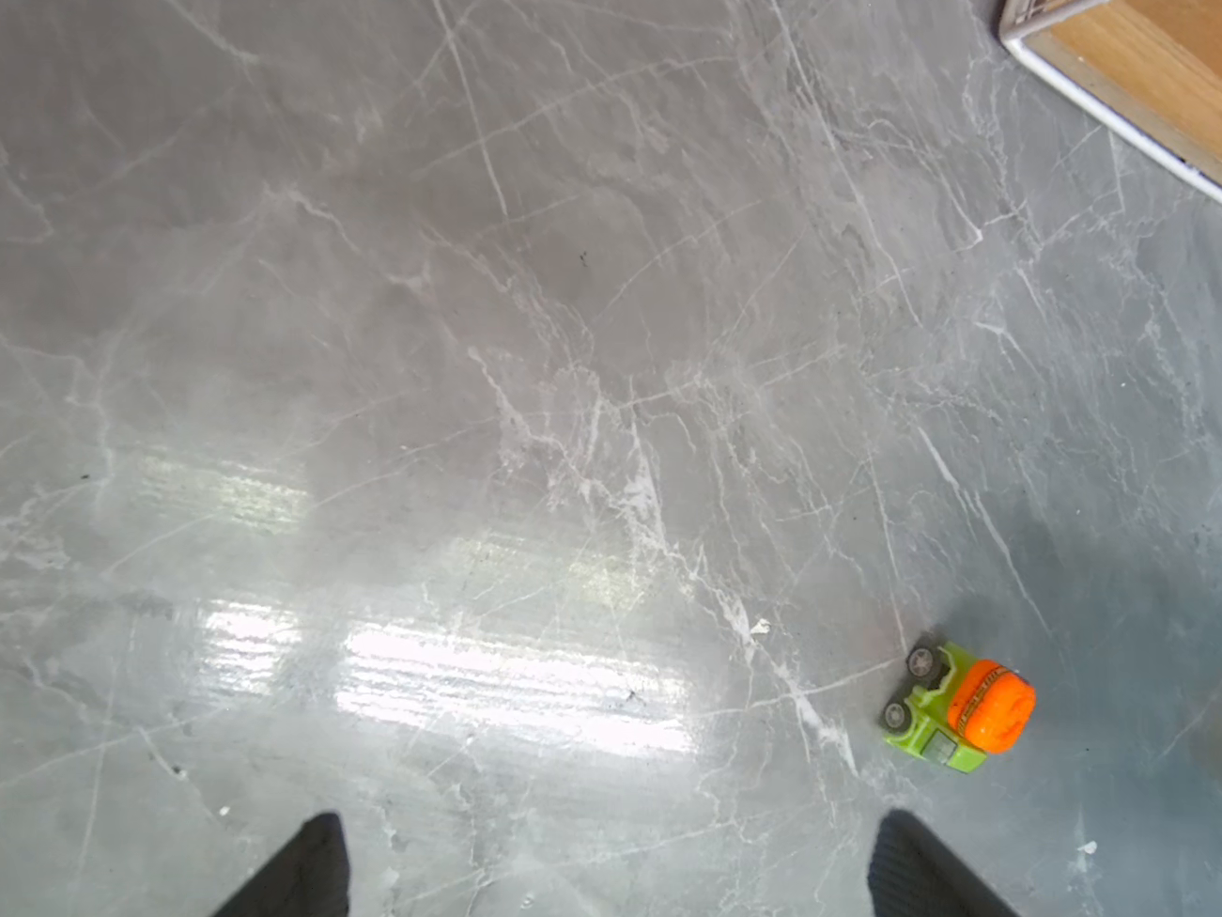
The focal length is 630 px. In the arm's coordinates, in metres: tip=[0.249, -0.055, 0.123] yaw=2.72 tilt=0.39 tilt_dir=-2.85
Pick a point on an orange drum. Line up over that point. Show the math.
Orange drum: pixel (960, 707)
Where the gripper would land: (500, 583)
Error right in the picture ~ 0.165 m
Error up in the picture ~ -0.056 m
Picture right, in the arm's axes = (cos(yaw), sin(yaw)) = (cos(2.72), sin(2.72)) = (-0.912, 0.409)
Picture up, in the arm's axes = (-sin(yaw), cos(yaw)) = (-0.409, -0.912)
Move = error right * picture right + error up * picture up = 0.165 * (-0.912, 0.409) + (-0.056) * (-0.409, -0.912) = (-0.128, 0.119) m
New position = tip + move = (0.249, -0.055) + (-0.128, 0.119) = (0.121, 0.064) m
Distance to move = sqrt((-0.128)**2 + 0.119**2) = 0.175 m
Lined up to begin with (within 0.02 m)? 0.175 >= 0.02, so no
